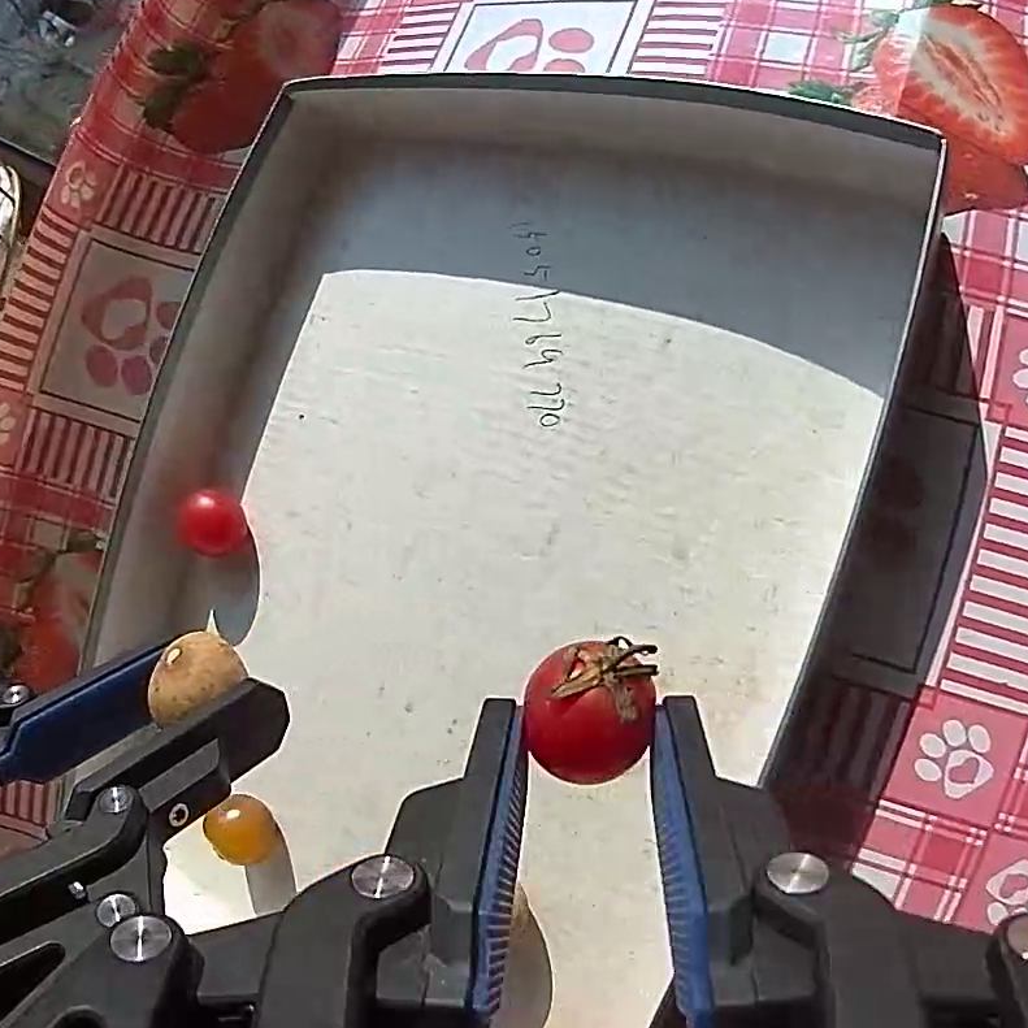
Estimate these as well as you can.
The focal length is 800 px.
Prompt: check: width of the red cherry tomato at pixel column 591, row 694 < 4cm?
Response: Yep

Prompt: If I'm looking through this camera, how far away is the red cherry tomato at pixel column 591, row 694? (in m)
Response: The depth is 0.115m.

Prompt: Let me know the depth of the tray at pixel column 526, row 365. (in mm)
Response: It's about 213mm away.

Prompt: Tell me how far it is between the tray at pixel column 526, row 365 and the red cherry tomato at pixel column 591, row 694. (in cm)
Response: About 12.1cm, straight-line.

